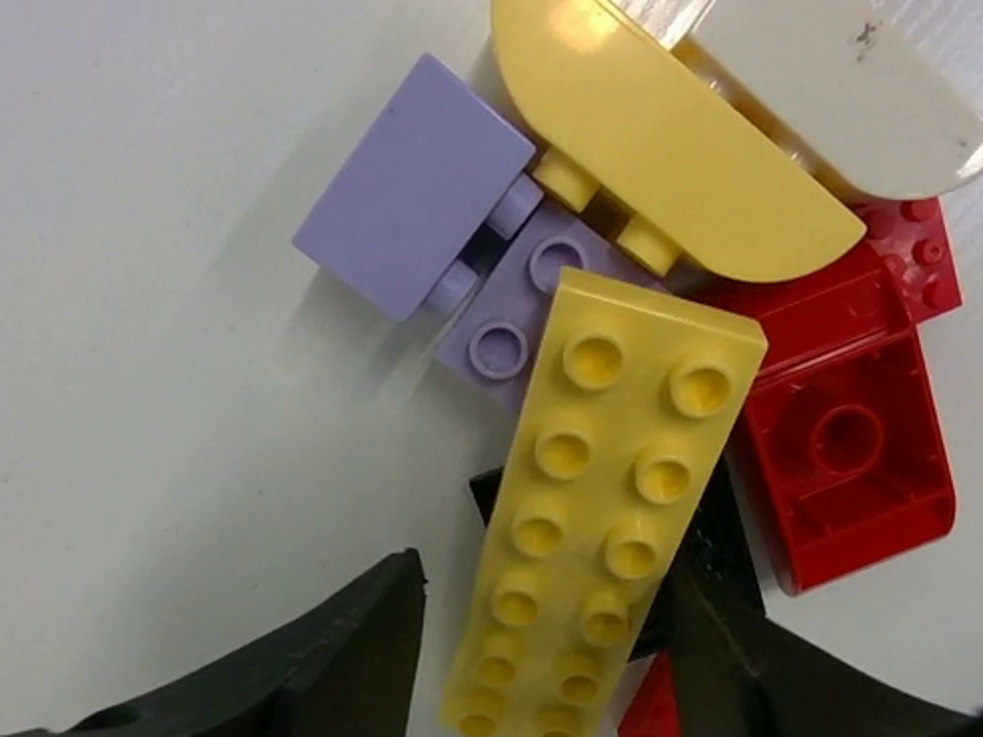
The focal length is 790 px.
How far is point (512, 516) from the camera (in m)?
0.127
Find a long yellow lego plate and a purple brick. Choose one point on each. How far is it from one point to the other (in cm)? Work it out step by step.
Long yellow lego plate: at (642, 370), depth ≈ 11.5 cm
Purple brick: at (434, 170), depth ≈ 10.7 cm
Difference across the image ≈ 3.9 cm
Depth difference = 11.5 - 10.7 = 0.8 cm
Distance = √(difference across the image² + depth difference²) = √(3.9² + 0.8²) = 4.0 cm
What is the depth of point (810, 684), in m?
0.086
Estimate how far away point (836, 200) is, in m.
0.112
